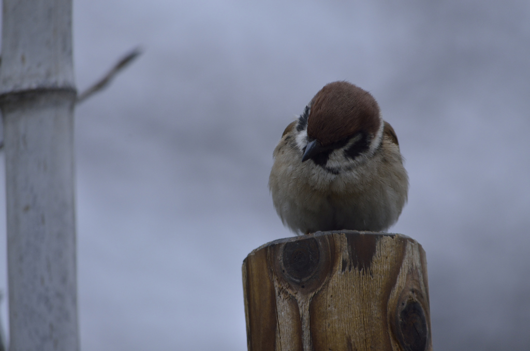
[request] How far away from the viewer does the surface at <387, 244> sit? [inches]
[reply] about 10.0 in
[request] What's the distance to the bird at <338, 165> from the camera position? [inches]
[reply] about 13.9 in
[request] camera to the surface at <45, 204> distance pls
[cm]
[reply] about 19.7 cm
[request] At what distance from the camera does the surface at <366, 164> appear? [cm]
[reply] about 35.7 cm
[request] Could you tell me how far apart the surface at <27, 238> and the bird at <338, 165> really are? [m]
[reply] about 0.183 m
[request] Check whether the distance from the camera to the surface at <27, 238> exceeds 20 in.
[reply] no
